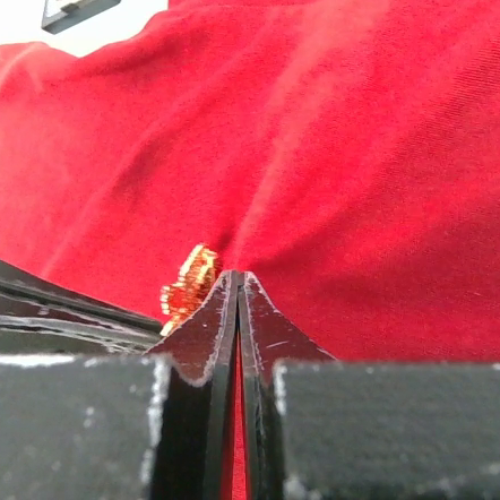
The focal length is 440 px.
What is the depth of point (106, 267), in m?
0.213
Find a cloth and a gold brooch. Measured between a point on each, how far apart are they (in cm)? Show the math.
Cloth: at (370, 129), depth ~ 14.7 cm
Gold brooch: at (182, 296), depth ~ 15.9 cm
Offset in the image plane ~ 8.6 cm
Depth offset = 15.9 - 14.7 = 1.2 cm
Total distance = sqrt(offset in the image plane**2 + depth offset**2) = sqrt(8.6**2 + 1.2**2) = 8.7 cm
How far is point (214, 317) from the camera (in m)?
0.101
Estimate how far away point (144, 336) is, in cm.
14.1
